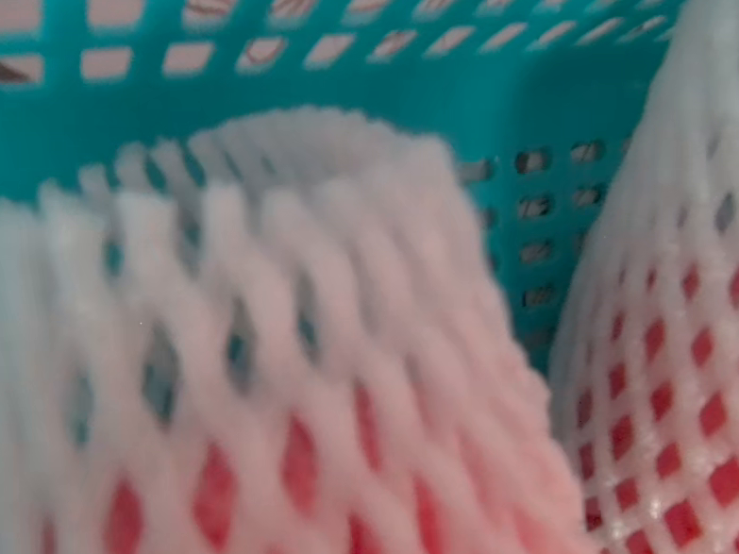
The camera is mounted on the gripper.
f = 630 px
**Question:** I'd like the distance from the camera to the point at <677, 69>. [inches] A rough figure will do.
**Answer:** ~4 inches

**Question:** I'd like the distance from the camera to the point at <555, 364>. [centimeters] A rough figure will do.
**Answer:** ~13 centimeters

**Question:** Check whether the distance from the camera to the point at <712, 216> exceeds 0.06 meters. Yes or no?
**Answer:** yes

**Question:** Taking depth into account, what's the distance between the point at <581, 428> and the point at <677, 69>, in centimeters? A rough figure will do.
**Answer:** ~6 centimeters

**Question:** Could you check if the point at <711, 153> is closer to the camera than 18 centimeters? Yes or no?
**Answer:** yes

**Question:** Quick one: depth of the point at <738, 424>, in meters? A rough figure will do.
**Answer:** ~0.09 meters

